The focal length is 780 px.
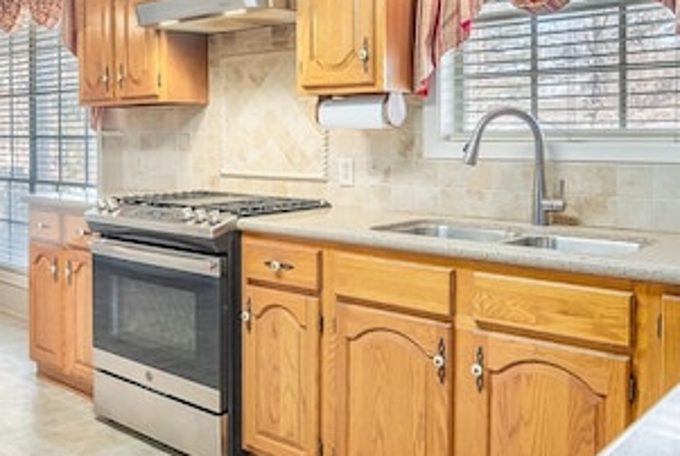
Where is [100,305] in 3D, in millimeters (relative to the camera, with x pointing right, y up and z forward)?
(-1039, -342, 3343)

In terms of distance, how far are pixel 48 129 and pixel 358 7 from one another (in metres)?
2.86

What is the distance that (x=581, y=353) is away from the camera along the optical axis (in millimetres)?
2222

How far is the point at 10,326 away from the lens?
4.88 metres

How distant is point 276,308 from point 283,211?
16.7 inches

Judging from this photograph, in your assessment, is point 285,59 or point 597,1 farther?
point 285,59

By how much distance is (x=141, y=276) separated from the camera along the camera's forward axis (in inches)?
124

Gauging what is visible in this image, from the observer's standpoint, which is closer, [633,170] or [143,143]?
[633,170]

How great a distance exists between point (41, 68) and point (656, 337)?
13.4 ft

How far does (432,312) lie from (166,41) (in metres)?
1.86

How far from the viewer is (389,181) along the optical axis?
3.18 m

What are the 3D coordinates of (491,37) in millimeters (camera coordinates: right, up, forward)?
(546, 711, 2981)

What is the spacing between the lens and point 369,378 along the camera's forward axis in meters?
2.63

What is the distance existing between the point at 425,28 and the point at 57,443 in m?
2.18

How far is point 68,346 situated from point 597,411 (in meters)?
2.46

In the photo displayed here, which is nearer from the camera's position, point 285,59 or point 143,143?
point 285,59

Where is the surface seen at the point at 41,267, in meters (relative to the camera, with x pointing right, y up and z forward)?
(-1.52, -0.21, 3.85)

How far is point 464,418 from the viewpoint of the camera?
244 cm

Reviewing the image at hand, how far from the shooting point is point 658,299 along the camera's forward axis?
82.9 inches

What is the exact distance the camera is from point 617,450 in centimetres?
92

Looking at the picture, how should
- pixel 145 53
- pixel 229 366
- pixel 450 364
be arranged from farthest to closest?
pixel 145 53 → pixel 229 366 → pixel 450 364

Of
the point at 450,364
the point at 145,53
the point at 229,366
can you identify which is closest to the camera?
the point at 450,364

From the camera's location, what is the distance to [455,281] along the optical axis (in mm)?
2395
